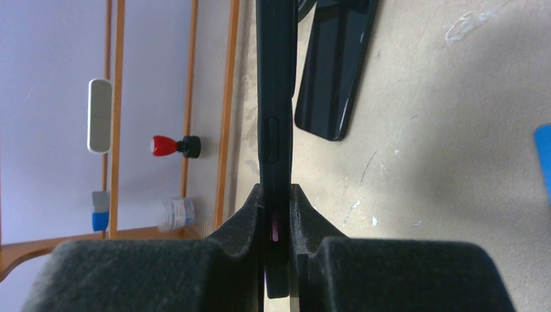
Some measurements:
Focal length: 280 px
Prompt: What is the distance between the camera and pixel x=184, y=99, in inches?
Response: About 23.5 in from the camera.

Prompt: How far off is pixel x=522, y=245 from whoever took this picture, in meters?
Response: Depth: 0.156 m.

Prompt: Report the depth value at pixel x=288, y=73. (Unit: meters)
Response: Approximately 0.093 m.

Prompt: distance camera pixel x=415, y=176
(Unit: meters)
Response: Around 0.205 m.

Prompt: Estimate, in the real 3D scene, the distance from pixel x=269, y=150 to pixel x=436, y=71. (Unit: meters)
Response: The distance is about 0.154 m.

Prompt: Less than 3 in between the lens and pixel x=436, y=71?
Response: No.

